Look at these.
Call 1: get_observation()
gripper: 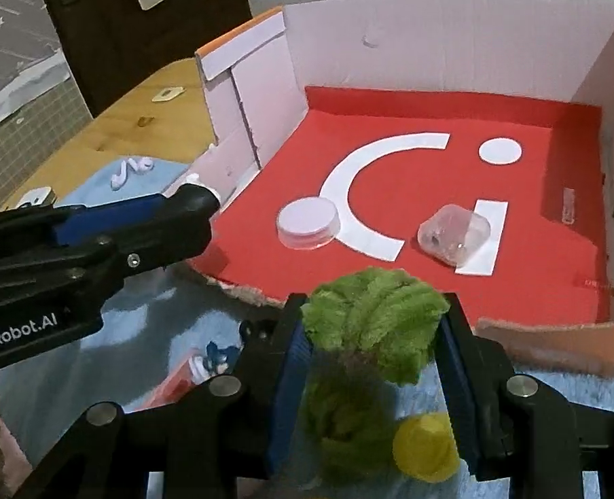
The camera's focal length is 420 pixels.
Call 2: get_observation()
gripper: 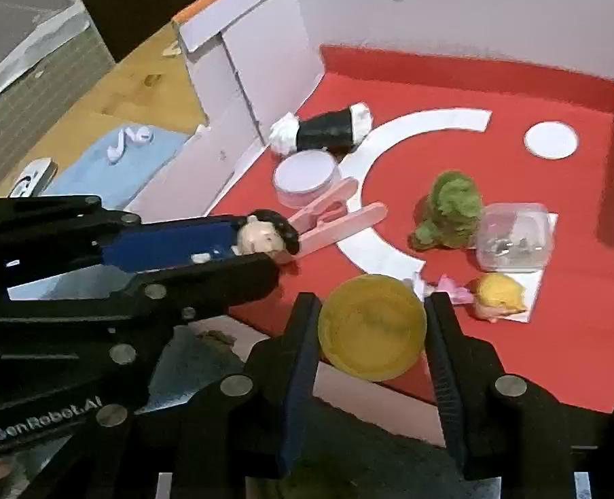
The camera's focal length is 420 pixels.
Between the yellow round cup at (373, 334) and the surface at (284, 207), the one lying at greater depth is the surface at (284, 207).
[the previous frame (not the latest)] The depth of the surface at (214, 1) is 137cm.
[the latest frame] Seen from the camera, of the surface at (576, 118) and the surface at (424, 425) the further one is the surface at (576, 118).
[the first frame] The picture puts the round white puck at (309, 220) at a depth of 26cm.
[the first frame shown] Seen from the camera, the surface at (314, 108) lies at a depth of 38cm.
